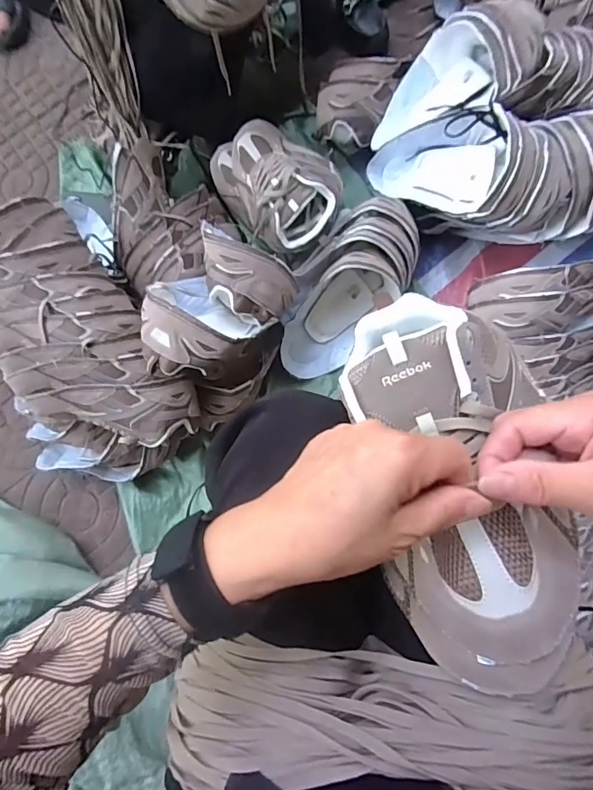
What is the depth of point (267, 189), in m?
0.724
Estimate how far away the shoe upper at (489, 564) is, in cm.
30.8
